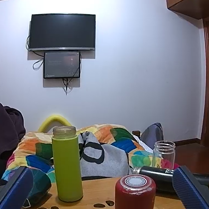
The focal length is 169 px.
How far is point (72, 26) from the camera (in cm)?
165.5
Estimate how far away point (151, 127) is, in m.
2.026
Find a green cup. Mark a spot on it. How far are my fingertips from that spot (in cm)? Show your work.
Where the fingertips would meet: at (103, 163), depth: about 13.1 cm
Green cup: at (67, 164), depth: about 36.3 cm
Forward = object depth - fingertip depth = 36.3 - 13.1 = 23.2 cm
Right of the fingertips: about -8.1 cm
Down from the fingertips: about 6.6 cm
Distance = sqrt(forward^2 + right^2 + down^2) = sqrt(23.2^2 + (-8.1)^2 + 6.6^2) = 25.4 cm
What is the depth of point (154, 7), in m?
1.900
